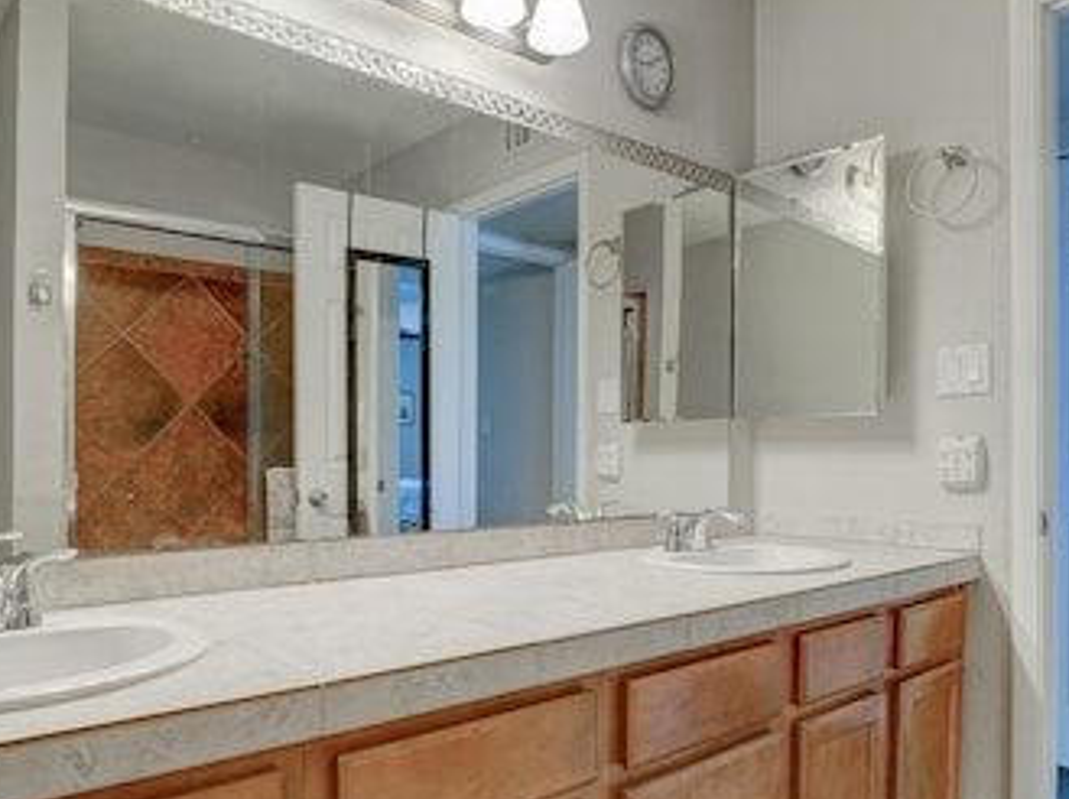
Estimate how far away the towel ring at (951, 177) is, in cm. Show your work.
Endpoints: (961, 146), (927, 219)
Actual size: about 18.9 cm
Size in pixels = sqrt((961 - 927)^2 + (219 - 146)^2) = 81 px
Focal length: about 890 px
Depth = focal length * actual size / size in pixels = 890 * 18.9 / 81 = 207.7 cm
